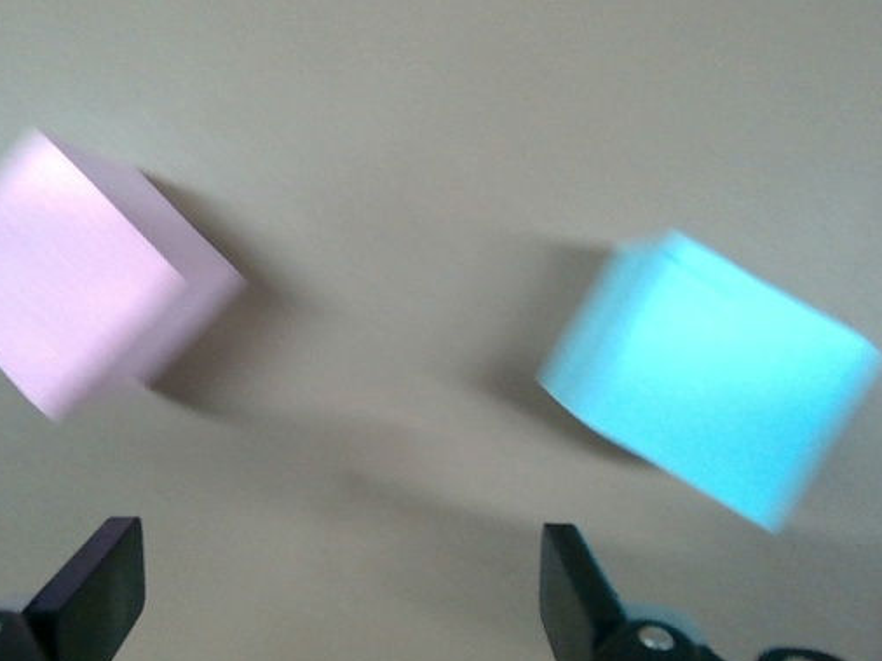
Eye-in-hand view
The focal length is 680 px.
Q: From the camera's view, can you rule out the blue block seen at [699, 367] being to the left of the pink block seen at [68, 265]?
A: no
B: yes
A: B
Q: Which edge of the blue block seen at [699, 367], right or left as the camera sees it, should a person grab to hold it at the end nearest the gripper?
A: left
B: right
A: A
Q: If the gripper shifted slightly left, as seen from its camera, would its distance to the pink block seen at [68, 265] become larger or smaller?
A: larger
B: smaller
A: B
